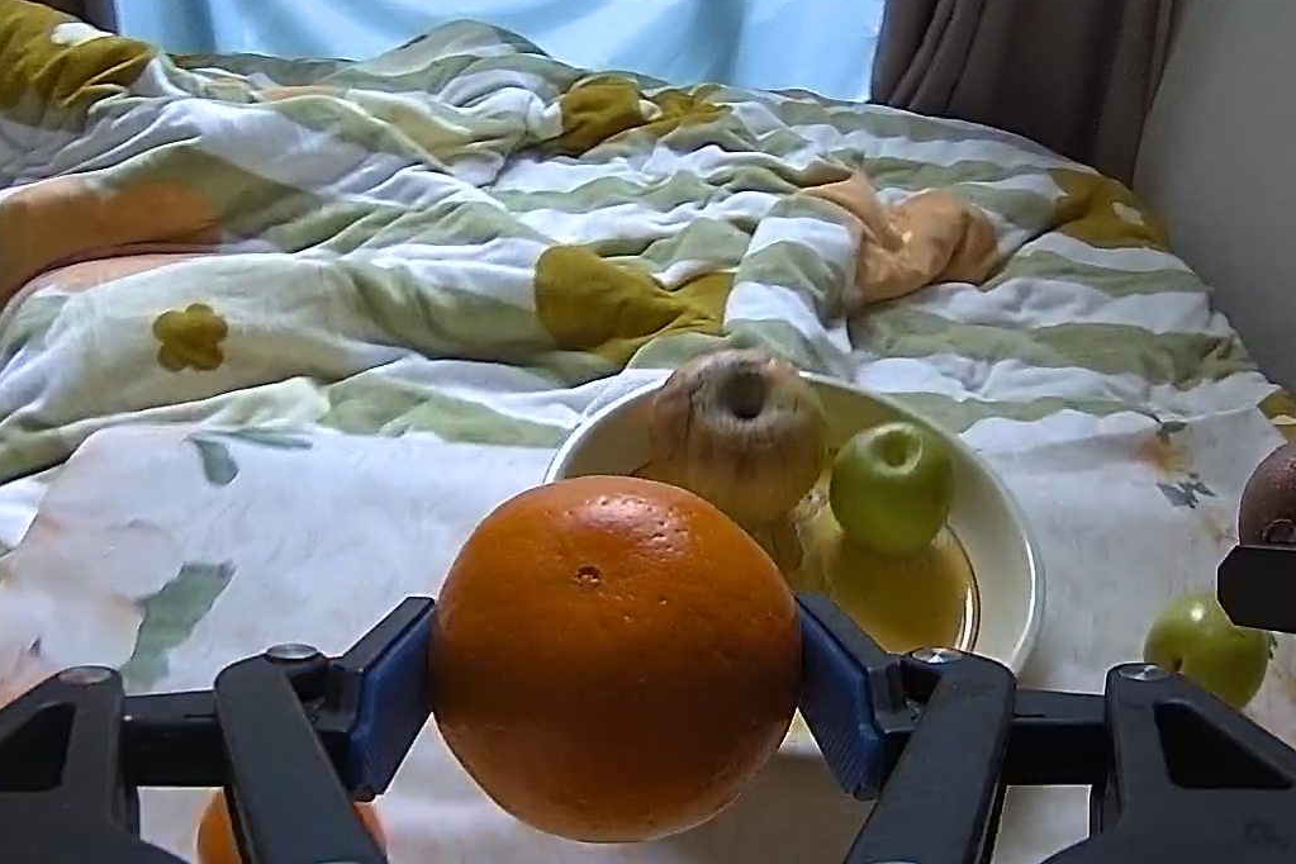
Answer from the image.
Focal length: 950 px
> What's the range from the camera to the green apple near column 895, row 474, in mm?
Roughly 359 millimeters.
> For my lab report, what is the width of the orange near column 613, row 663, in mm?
The orange near column 613, row 663: about 50 millimeters.
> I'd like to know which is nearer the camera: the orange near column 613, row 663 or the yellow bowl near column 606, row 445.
The orange is the nearer one.
